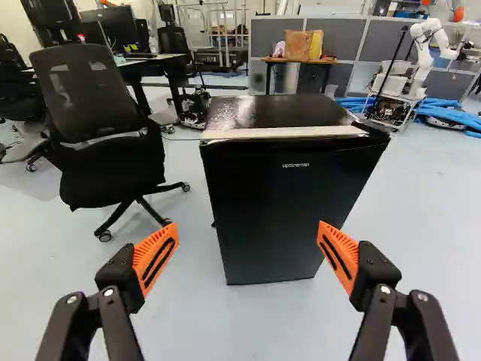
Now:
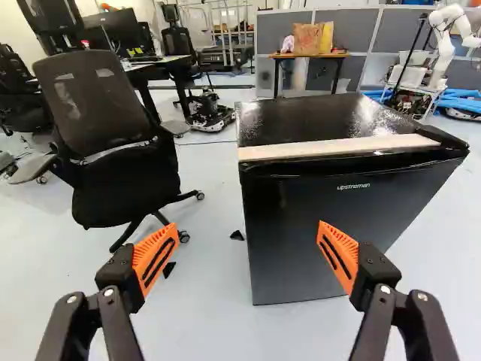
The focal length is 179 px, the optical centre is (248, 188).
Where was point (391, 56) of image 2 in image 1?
[376, 65]
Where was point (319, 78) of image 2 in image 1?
[309, 83]
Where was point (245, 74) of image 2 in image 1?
[240, 75]
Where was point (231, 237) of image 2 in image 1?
[212, 225]
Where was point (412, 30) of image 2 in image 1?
[395, 41]
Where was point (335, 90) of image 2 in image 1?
[323, 95]
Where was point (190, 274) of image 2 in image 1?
[171, 258]
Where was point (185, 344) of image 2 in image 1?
[161, 318]
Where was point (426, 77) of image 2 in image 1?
[406, 86]
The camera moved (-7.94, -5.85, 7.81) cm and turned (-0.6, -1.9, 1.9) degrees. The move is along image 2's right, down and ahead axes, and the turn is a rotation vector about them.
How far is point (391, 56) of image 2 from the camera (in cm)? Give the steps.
Same point in image 1: (376, 65)
Lens distortion: too large to triangulate
Estimated depth ≈ 244.7 cm
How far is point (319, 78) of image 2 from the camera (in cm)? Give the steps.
Same point in image 1: (309, 83)
Lens distortion: small
Corrected for the turn = (309, 83) rotated by (0.6, 1.9, -1.9) degrees = (312, 77)
Shift in x = 312 − 319 = -7 px, too small to triangulate
Estimated depth ≈ 281.4 cm
